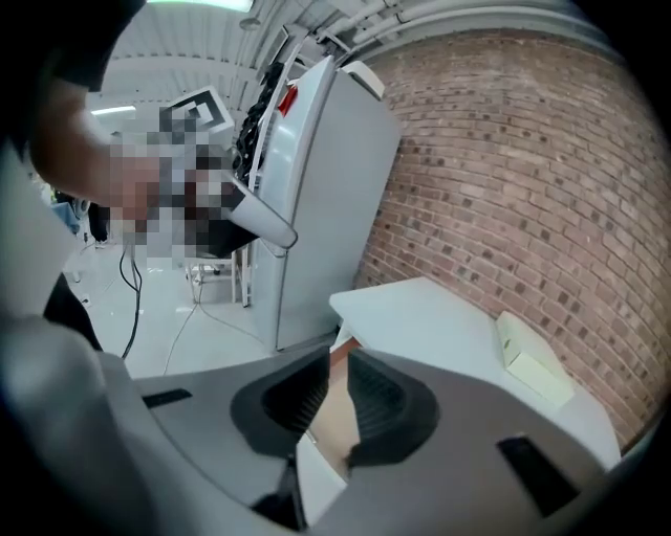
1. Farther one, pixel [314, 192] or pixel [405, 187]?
pixel [405, 187]
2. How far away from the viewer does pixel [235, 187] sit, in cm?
11.2 cm
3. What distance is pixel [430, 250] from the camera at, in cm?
71.8 cm
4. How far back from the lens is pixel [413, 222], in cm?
77.7 cm
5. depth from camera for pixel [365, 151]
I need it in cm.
63.4 cm
